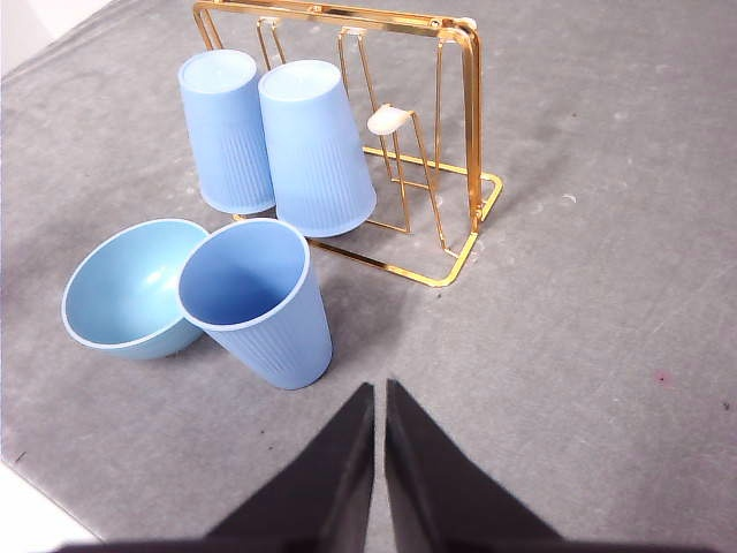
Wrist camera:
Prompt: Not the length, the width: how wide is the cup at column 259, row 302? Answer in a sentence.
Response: The breadth of the cup at column 259, row 302 is about 7.9 cm.

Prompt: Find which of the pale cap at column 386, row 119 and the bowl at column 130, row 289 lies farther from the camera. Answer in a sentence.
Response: Of the pale cap at column 386, row 119 and the bowl at column 130, row 289, the camera is farther from the bowl.

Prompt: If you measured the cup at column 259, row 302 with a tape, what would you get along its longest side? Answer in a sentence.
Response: A ruler laid along the cup at column 259, row 302 would read about 11.3 cm.

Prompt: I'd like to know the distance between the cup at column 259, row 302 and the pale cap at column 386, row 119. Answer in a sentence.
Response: The segment joining the cup at column 259, row 302 and the pale cap at column 386, row 119 has a length of 15.7 cm.

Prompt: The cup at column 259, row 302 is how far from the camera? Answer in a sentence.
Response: The z-distance from the camera to the cup at column 259, row 302 is 37.3 cm.

